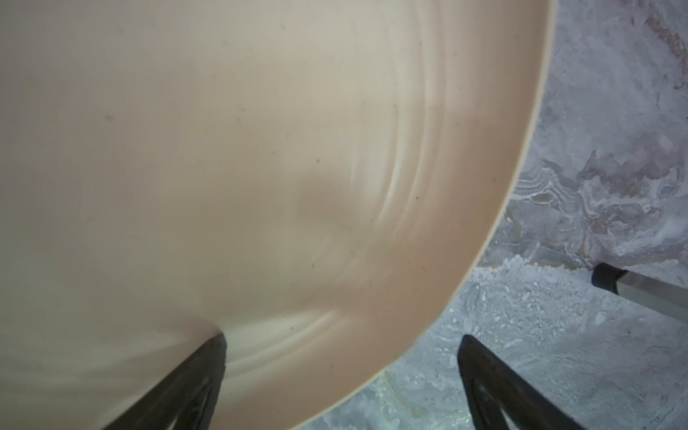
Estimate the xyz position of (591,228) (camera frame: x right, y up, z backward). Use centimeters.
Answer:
(15.6, -1.0, -15.1)

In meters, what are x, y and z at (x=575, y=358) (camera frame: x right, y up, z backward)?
(0.169, -0.099, -0.174)

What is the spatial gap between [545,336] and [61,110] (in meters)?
0.26

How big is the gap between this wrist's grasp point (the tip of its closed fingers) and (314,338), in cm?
1.6

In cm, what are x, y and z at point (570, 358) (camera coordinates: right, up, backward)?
(16.3, -9.8, -17.2)

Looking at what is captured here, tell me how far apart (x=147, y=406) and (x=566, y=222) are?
20.4 centimetres

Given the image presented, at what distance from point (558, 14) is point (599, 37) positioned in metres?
0.03

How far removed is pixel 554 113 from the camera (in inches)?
4.93

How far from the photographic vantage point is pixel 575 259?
0.501 feet

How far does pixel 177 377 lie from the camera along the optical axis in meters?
0.07

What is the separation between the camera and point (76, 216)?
79 millimetres

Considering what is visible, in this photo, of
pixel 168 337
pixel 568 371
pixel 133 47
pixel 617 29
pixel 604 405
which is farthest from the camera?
pixel 604 405

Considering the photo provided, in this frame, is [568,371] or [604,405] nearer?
[568,371]

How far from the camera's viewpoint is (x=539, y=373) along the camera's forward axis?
0.17 meters

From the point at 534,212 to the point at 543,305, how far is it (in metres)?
0.06

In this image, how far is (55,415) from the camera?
0.280 feet

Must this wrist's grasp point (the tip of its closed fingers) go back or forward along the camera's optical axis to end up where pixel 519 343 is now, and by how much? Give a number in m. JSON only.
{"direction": "forward", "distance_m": 0.059}

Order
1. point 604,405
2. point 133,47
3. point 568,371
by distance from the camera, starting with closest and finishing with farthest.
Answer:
point 133,47
point 568,371
point 604,405

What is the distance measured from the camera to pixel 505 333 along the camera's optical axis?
0.484ft

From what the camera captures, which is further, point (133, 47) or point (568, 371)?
point (568, 371)

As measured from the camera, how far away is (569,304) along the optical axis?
16.0cm

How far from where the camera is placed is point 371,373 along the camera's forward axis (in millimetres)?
95

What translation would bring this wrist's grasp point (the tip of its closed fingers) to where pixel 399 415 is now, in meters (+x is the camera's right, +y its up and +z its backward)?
(0.033, -0.057, -0.042)

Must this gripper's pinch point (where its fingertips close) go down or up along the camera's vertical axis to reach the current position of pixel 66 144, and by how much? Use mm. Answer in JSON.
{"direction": "up", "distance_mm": 70}

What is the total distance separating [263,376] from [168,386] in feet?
0.14

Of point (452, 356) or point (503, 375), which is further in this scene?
point (452, 356)

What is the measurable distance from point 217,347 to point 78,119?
0.266ft
